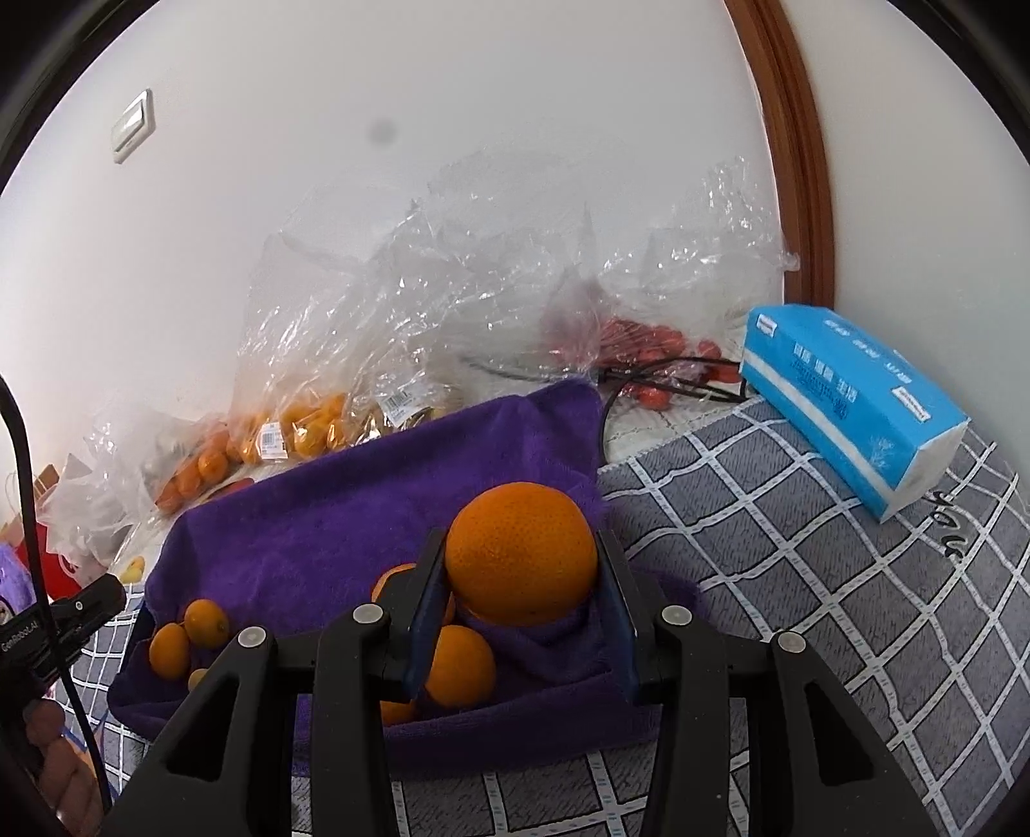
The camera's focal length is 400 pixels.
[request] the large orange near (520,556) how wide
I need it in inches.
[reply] Around 1.6 in
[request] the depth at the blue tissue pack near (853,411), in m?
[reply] Around 0.155 m
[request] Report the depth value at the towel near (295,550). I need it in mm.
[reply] Around 241 mm
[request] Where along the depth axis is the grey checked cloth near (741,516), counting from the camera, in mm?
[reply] Around 186 mm
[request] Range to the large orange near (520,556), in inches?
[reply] Around 3.7 in
